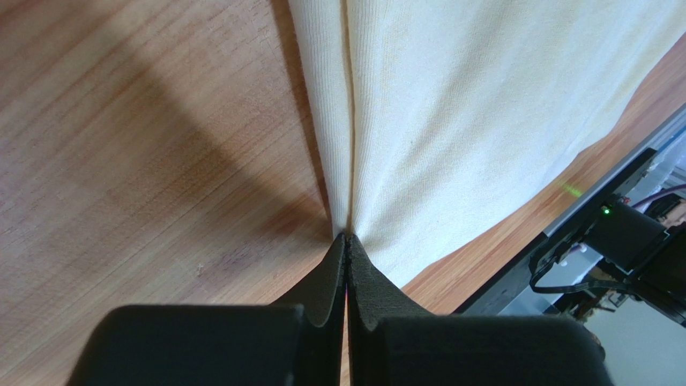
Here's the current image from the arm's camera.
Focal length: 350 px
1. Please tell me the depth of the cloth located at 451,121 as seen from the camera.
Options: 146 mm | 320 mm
146 mm
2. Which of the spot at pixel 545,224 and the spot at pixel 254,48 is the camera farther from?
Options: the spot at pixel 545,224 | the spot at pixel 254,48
the spot at pixel 545,224
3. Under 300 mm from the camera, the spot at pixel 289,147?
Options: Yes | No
Yes
